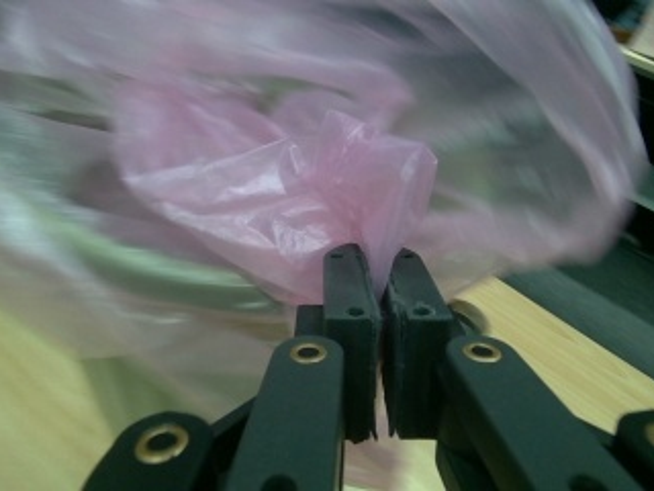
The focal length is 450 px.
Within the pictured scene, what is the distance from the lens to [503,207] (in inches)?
5.20

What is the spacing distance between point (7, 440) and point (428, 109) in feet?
0.946

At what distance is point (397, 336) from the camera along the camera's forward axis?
0.077m

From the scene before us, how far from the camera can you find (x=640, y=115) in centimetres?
163.6

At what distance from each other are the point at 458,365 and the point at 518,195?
0.274ft

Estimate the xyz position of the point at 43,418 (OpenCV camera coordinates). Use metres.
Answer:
(-0.169, 0.103, 0.265)

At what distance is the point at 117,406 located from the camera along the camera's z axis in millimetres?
280

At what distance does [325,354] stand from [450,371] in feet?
0.062

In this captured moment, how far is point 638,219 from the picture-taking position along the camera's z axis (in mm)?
1841

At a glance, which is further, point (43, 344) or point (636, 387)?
point (636, 387)

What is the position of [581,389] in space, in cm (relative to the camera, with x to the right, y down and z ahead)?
(21.9, 12.4, 37.8)

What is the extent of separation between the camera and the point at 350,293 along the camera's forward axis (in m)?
0.082

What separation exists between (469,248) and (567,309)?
5.048 feet

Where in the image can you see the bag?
(348, 195)

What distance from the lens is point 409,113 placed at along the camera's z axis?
0.120m

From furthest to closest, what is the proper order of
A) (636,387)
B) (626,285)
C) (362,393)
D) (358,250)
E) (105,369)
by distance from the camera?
(626,285) → (636,387) → (105,369) → (358,250) → (362,393)

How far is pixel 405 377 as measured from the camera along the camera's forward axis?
0.249 ft

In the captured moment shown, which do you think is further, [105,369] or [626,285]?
[626,285]
